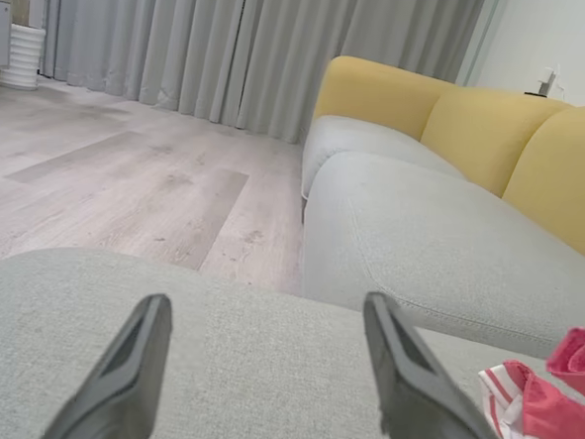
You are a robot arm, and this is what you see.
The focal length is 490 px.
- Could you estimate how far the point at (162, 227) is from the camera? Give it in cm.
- The camera is 149 cm from the point at (162, 227).
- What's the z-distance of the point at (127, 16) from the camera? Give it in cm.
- Looks like 349 cm.
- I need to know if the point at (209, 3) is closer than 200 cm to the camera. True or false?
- false
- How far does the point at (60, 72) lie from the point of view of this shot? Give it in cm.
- I'd say 357 cm.
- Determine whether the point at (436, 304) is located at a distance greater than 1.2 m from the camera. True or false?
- false
